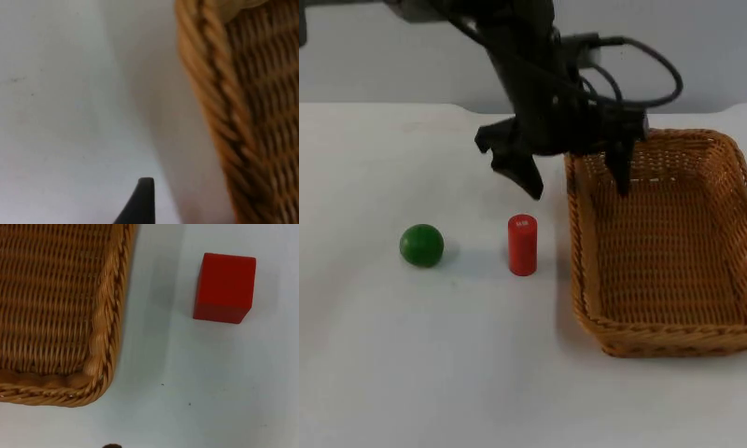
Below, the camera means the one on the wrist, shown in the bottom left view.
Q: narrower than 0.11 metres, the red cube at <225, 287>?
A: Yes
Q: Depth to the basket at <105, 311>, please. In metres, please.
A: 0.325
